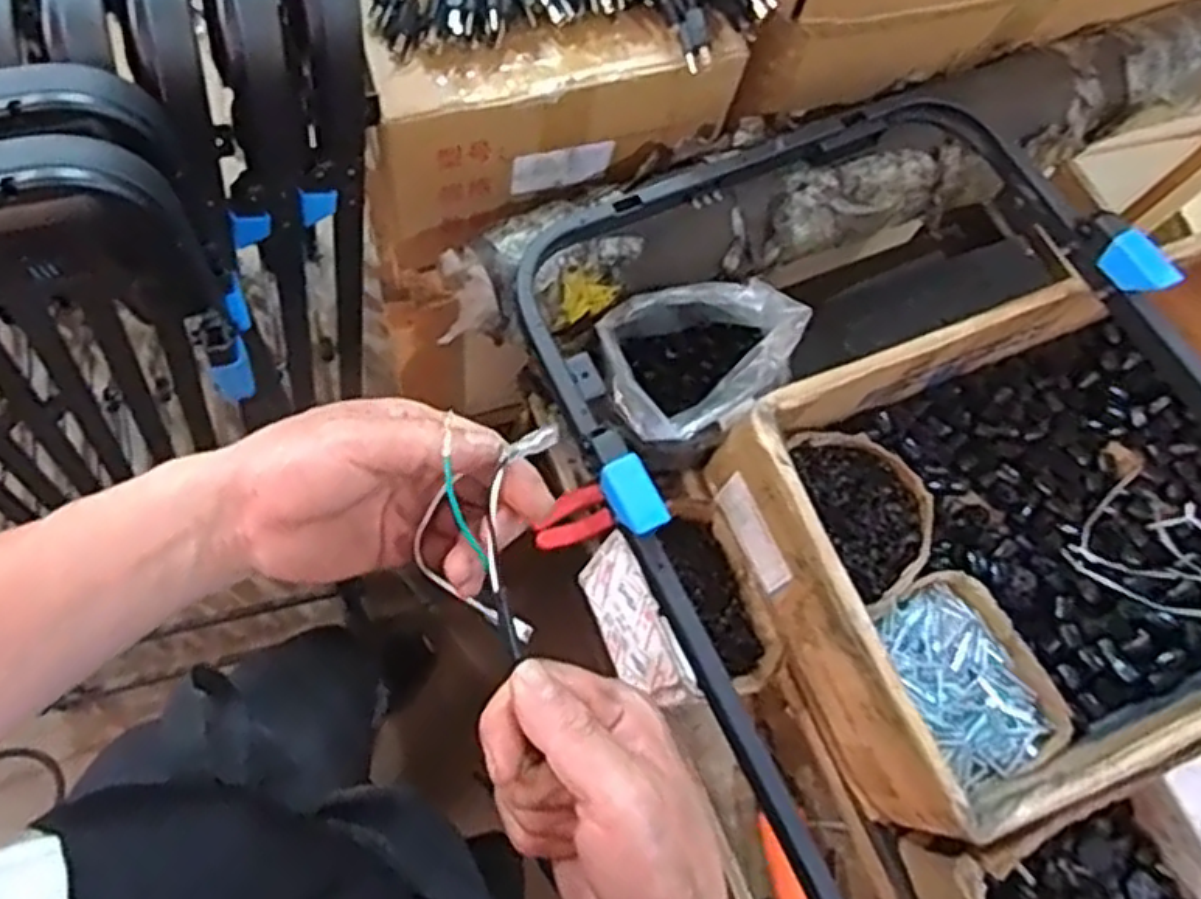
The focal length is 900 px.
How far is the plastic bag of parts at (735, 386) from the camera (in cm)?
85.8
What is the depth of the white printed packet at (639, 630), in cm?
79.0
